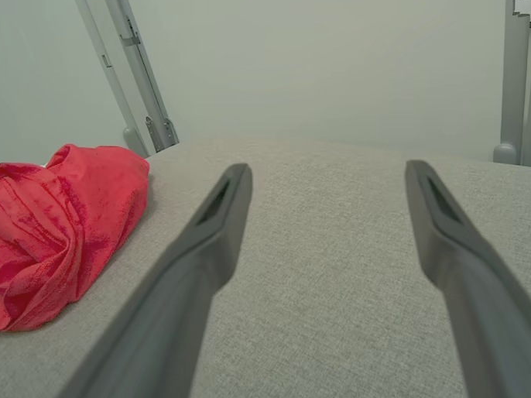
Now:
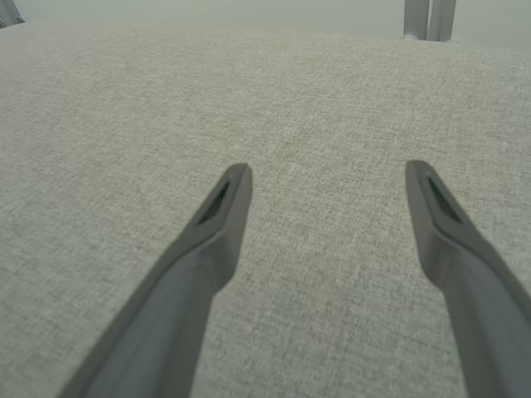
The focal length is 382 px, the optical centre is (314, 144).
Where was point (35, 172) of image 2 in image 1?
[292, 268]
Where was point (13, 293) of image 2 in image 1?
[317, 348]
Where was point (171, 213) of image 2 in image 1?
[398, 304]
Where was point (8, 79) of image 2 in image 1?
hidden
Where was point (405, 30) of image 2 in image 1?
[502, 140]
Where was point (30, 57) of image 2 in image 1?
hidden
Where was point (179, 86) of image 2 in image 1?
[363, 207]
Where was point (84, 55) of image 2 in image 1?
[277, 175]
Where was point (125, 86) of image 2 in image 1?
[323, 205]
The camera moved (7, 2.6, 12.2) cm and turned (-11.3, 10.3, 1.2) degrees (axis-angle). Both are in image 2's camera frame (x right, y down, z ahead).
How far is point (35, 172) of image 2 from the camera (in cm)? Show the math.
Match in image 1: (292, 268)
Lens distortion: small
With the camera's turn undone = (292, 268) rotated by (11.3, -10.3, -1.2) degrees = (226, 192)
Disparity in x = 226 - 35 = 191 px
Pixels from centre = 226 - 314 = -88 px
Depth = (focal length * move right - pixels from centre * move ahead) / disparity = (382 * 7 - (-88) * 12.2) / 191 = (2674 - (-1073.6)) / 191 = 3747.6 / 191 = 19.6 cm
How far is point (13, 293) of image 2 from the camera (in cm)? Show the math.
Match in image 1: (317, 348)
Lens distortion: too large to triangulate
Depth by eye ≈ 13.7 cm
